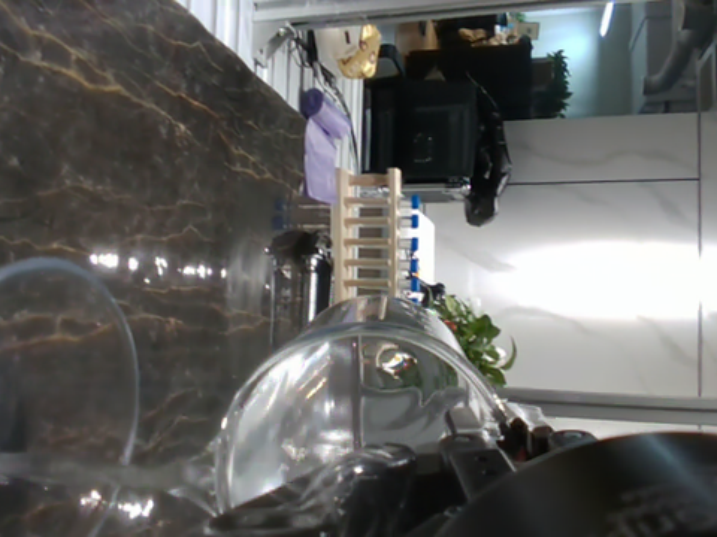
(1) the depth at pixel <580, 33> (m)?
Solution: About 4.36 m
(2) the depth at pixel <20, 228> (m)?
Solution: About 0.36 m
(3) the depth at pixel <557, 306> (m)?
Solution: About 3.88 m
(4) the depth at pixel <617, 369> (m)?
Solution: About 3.77 m
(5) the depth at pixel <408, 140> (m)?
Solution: About 3.37 m
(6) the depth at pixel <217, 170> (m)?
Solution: About 0.58 m
